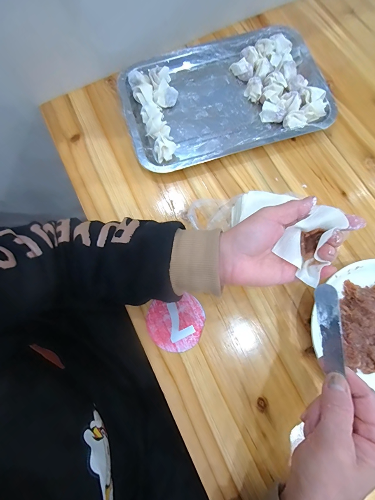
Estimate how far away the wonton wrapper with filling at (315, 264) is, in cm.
25.6
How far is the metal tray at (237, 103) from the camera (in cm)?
38.7
